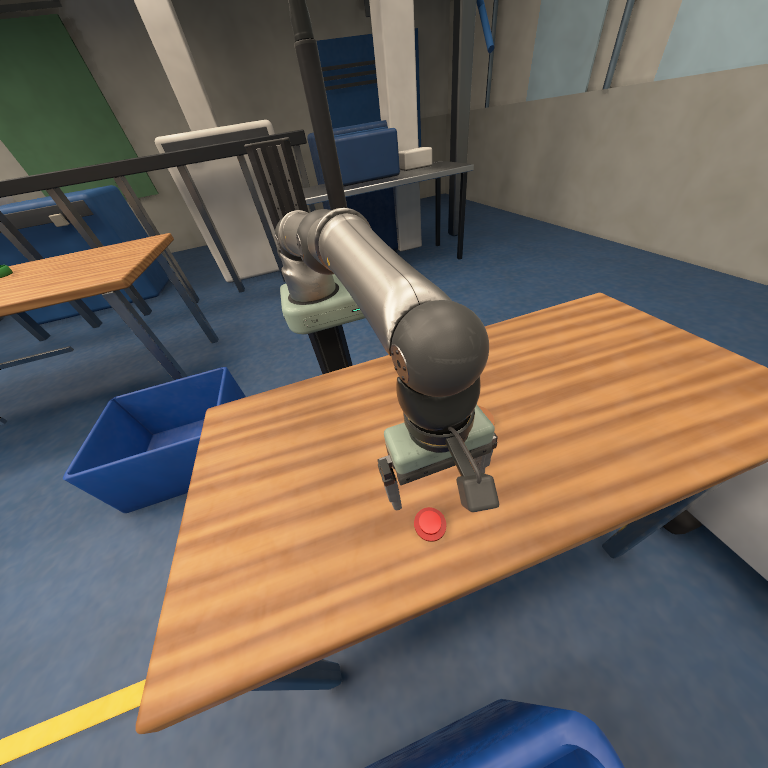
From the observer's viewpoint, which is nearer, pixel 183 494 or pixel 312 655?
pixel 312 655

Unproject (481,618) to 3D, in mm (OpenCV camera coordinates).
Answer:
(323, 777, 935)

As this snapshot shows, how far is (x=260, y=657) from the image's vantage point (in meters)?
0.356

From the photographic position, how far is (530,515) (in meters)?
0.437

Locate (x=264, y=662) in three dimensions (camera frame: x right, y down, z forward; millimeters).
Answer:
(-149, 347, 352)

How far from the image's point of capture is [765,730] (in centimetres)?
71.1

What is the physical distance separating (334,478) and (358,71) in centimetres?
626.2

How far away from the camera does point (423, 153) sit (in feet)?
9.090

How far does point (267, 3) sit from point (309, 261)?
6.109 meters

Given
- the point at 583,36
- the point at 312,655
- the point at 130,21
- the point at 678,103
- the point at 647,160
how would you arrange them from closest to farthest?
the point at 312,655, the point at 678,103, the point at 647,160, the point at 583,36, the point at 130,21

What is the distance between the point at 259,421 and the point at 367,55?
20.299 feet

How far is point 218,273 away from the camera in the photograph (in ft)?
12.810

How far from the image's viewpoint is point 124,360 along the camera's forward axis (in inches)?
97.54

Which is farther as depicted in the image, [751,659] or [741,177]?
[741,177]

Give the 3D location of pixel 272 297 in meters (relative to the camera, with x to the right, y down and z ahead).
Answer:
(-1.214, -0.942, 3.071)

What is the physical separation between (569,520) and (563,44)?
15.565 feet

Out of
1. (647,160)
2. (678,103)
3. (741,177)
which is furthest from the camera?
(647,160)

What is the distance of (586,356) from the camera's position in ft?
2.227

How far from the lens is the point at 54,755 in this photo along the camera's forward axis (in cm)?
83.2

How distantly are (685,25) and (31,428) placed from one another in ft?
18.202

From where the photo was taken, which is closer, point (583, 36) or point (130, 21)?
point (583, 36)

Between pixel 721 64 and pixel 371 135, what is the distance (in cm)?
252.8

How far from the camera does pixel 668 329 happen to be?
0.713 metres
